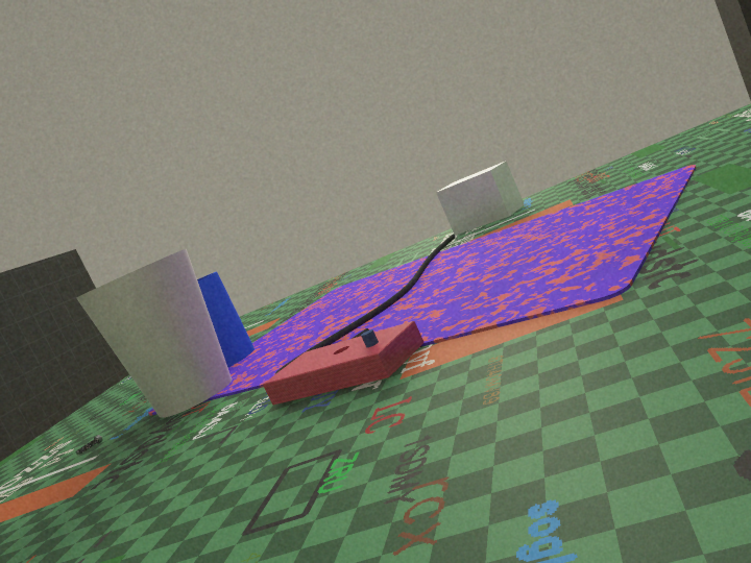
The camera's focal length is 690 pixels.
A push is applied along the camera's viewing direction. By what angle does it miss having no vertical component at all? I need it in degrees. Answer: 8°
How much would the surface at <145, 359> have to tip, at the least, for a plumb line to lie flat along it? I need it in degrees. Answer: 7°
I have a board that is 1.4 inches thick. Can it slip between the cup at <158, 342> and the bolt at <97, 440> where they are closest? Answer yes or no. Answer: yes
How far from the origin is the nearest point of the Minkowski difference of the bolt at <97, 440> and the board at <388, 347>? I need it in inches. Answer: 8.1 inches
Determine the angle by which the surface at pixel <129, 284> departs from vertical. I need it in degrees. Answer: 7°
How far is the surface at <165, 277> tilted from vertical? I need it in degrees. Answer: 7°
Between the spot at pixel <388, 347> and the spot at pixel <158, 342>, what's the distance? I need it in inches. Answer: 8.1 inches
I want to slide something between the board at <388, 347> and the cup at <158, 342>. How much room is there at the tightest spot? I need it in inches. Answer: 4.2 inches
